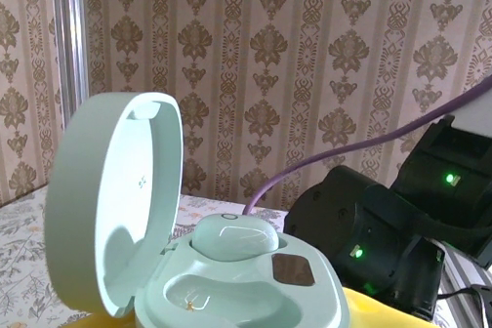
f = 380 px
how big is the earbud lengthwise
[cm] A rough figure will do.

2

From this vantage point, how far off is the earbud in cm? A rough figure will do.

9

